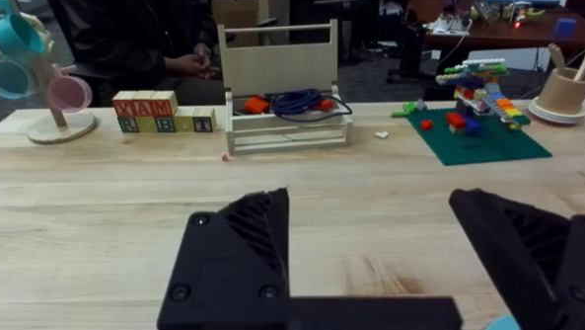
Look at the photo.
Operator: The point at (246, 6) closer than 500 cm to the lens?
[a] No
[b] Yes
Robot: b
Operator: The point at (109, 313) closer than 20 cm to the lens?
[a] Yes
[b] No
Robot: b
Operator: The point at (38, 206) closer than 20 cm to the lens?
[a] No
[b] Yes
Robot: a
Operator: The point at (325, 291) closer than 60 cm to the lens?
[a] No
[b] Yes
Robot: b
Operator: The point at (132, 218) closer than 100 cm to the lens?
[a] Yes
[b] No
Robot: a
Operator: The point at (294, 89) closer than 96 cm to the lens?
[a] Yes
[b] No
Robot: a
